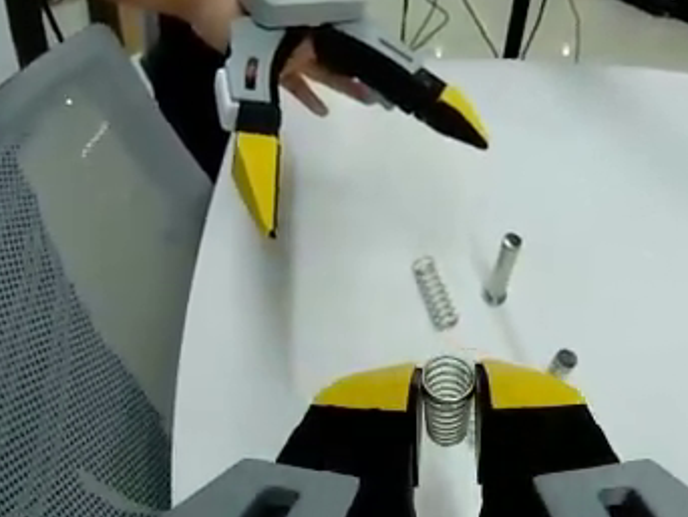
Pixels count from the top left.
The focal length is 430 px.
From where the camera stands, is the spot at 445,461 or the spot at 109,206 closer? The spot at 445,461 is closer.
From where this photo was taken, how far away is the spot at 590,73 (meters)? Roughly 0.509 meters.
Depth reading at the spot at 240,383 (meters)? 0.248 meters.
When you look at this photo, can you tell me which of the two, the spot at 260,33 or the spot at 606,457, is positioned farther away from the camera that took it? The spot at 260,33.
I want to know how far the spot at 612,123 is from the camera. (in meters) The depth is 0.415 meters.
